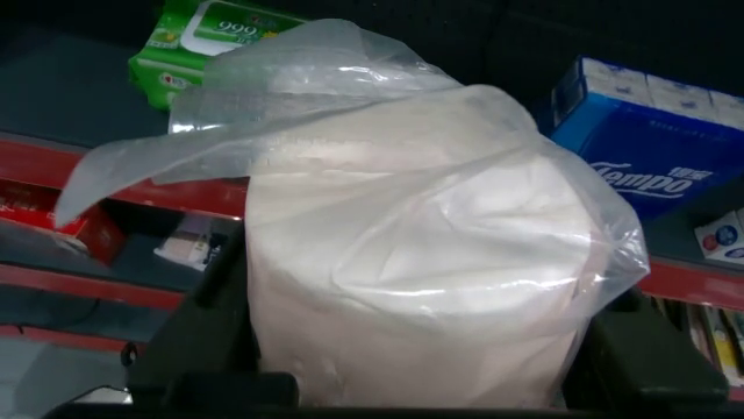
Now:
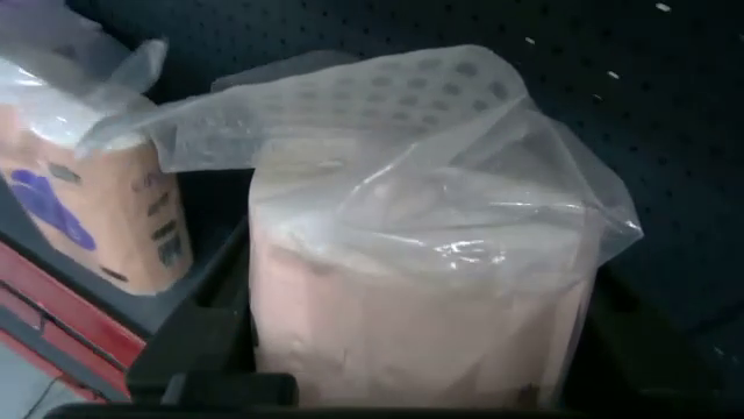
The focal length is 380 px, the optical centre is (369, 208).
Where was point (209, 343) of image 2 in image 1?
on the gripper
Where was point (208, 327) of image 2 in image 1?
on the gripper
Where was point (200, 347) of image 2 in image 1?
on the gripper
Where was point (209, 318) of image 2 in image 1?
on the gripper
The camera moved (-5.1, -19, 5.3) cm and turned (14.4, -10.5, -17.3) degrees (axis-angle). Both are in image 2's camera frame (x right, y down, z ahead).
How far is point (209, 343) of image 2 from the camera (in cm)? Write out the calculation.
Match in image 1: it moves with the camera, so can't triangulate
Estimated depth ≈ 7.7 cm
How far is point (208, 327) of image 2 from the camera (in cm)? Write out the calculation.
Match in image 1: it moves with the camera, so can't triangulate
Estimated depth ≈ 8.0 cm
